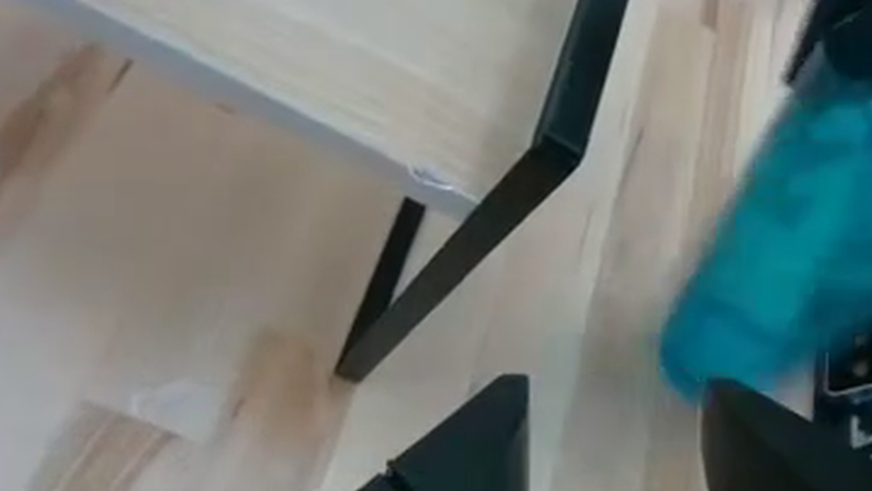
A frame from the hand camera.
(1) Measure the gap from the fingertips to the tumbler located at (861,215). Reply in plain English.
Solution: The tumbler located at (861,215) is located 203 mm from the end effector's fingertips.
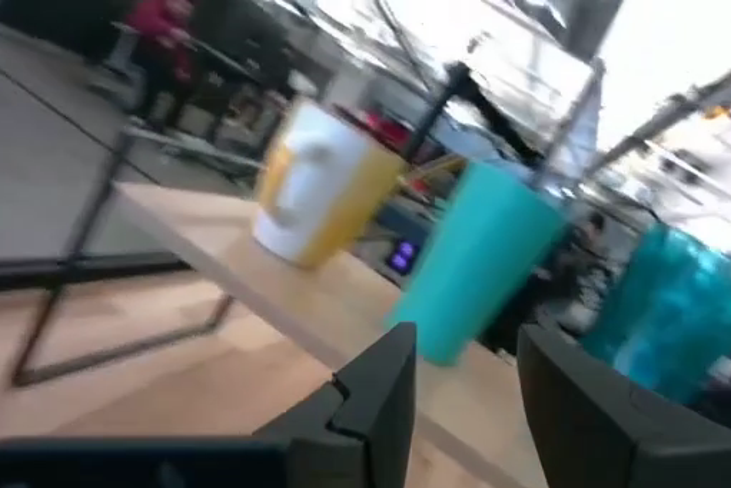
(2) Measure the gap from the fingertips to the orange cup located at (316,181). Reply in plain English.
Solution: The orange cup located at (316,181) is located 222 mm from the end effector's fingertips.
